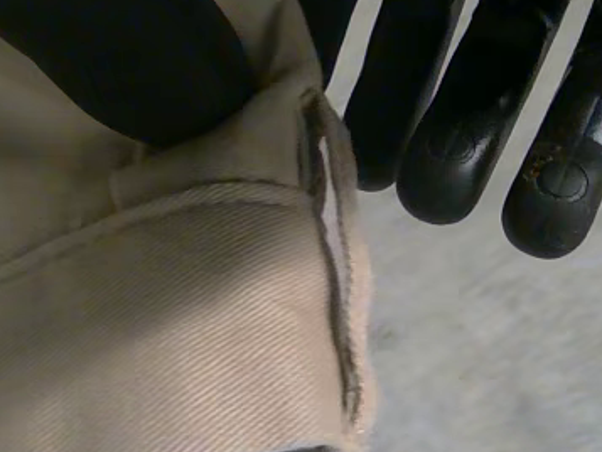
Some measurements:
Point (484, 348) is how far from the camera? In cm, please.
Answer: 59.0 centimeters
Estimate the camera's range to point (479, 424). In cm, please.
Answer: 59.0 centimeters
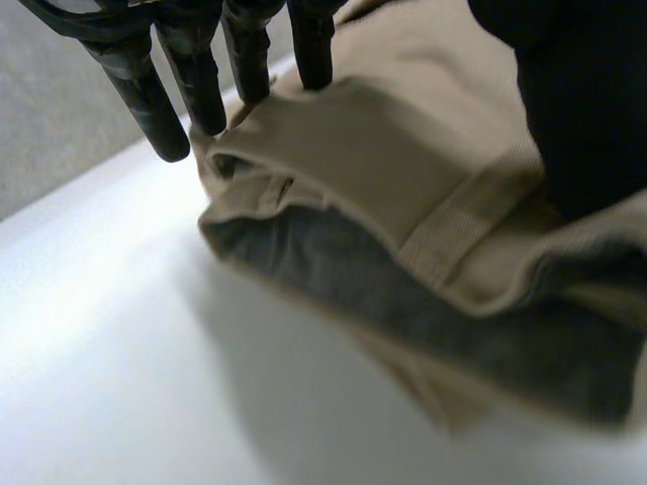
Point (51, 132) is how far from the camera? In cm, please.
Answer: 49.4 centimeters
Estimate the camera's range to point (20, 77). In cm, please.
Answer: 46.3 centimeters
